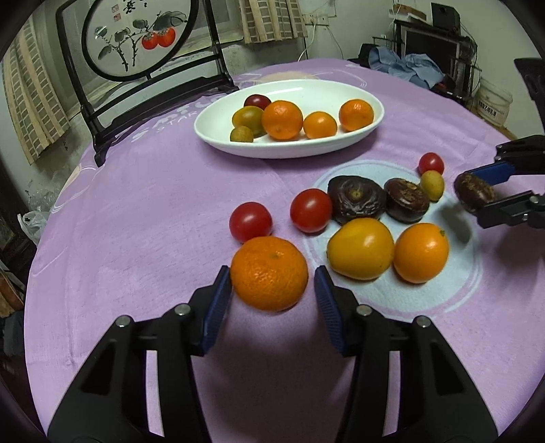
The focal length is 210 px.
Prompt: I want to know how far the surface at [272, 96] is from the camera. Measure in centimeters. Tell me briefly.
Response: The surface at [272, 96] is at a depth of 32.7 cm.

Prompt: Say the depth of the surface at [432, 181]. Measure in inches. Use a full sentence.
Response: From the viewpoint of this photo, the surface at [432, 181] is 5.6 in away.

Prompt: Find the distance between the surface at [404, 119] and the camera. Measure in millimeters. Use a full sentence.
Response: From where the picture was taken, the surface at [404, 119] is about 252 mm away.

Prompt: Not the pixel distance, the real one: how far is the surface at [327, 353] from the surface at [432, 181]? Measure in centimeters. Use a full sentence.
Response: The vector from the surface at [327, 353] to the surface at [432, 181] has a length of 16.0 cm.

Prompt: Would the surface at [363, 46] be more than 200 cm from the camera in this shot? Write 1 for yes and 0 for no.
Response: 0

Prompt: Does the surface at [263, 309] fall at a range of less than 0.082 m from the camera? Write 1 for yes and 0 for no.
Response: 0

